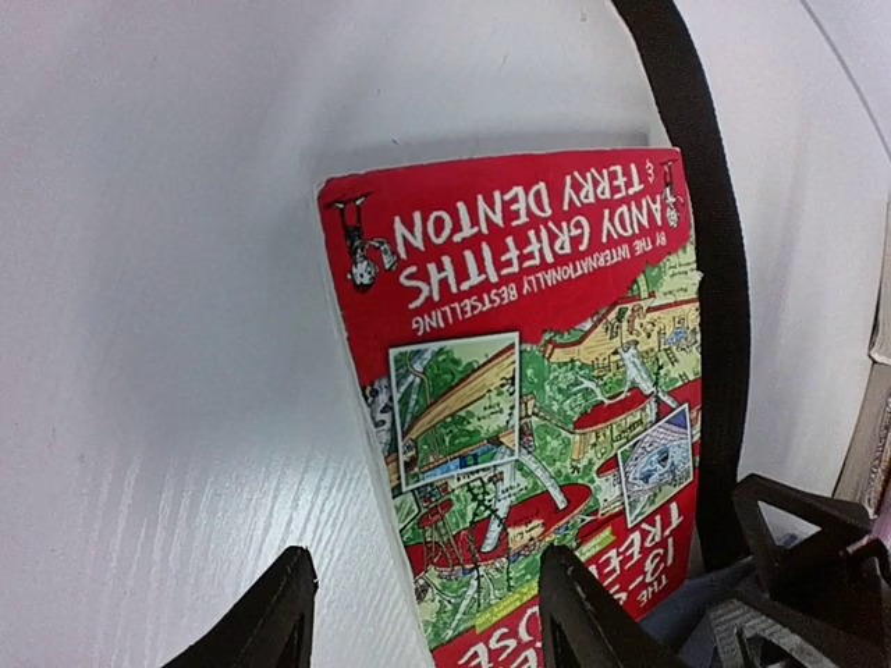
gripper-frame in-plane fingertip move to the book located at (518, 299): Right: 2.2 cm, up: 3.9 cm.
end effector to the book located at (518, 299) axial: 5.4 cm.
